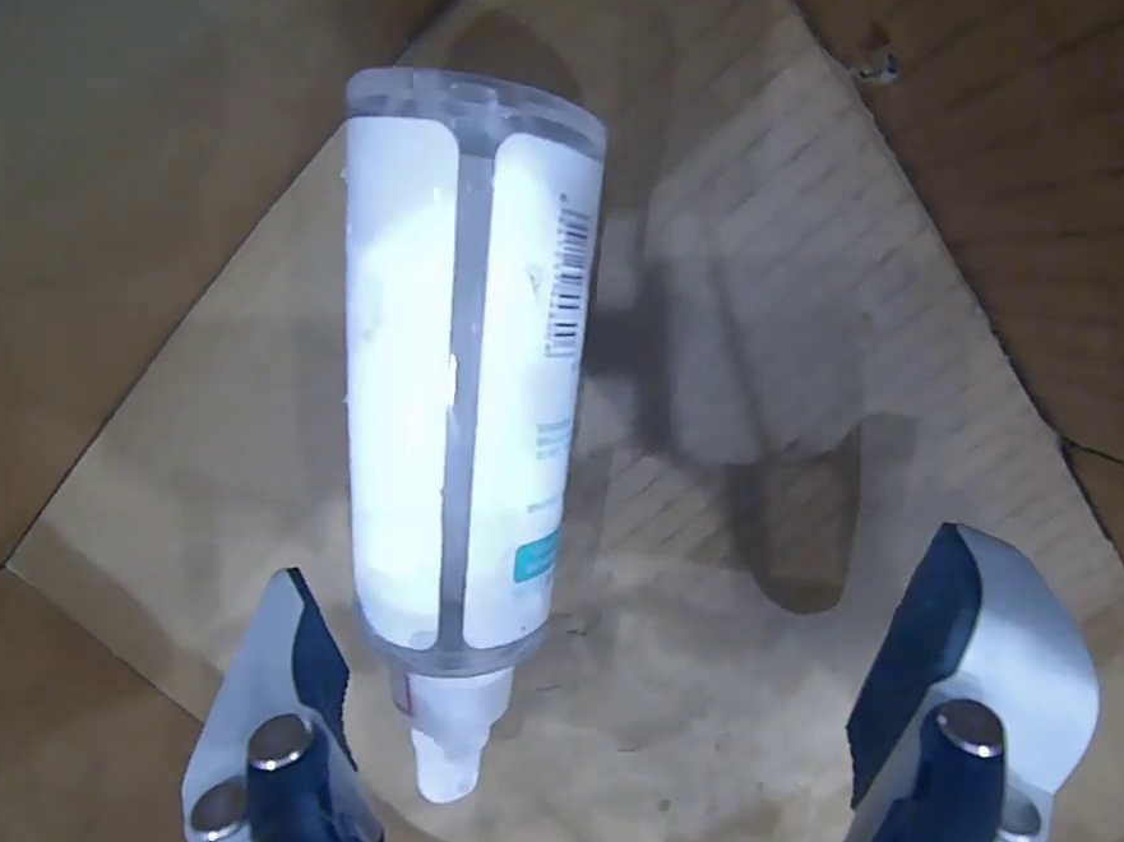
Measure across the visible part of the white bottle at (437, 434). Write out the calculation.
Physical span ~ 3.5 cm
Opposite edges: (348, 433), (570, 436)
Apparent span = sqrt((570 - 348)**2 + (436 - 433)**2) = 222 px
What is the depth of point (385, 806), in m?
0.178
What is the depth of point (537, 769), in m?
0.174
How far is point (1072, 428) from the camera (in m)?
0.122
